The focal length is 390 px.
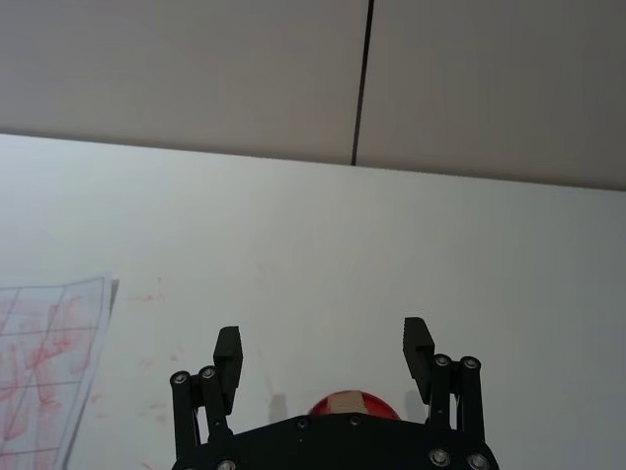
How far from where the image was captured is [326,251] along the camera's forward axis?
0.33 m

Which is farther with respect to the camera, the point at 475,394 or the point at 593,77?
the point at 593,77

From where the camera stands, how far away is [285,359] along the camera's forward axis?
10.45 inches

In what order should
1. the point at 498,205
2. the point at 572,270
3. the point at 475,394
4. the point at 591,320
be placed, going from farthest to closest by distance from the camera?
the point at 498,205 → the point at 572,270 → the point at 591,320 → the point at 475,394

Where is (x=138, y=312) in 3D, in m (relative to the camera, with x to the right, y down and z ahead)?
(-0.129, 0.058, 0.287)

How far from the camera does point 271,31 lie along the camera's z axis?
1.045ft

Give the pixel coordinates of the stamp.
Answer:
(353, 402)

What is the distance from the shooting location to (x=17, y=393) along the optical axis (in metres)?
0.24

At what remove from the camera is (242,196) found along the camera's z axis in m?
0.37

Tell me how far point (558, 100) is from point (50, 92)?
0.48 meters

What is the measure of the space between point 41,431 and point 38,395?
2.5 cm

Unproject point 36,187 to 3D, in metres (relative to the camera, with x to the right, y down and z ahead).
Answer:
(-0.264, -0.046, 0.366)

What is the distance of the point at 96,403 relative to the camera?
240 millimetres

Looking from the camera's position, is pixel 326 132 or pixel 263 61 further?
pixel 326 132

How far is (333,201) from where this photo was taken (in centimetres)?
36.4

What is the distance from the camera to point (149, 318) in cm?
28.4

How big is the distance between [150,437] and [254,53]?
0.30m

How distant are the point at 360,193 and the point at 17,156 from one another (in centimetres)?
35.1
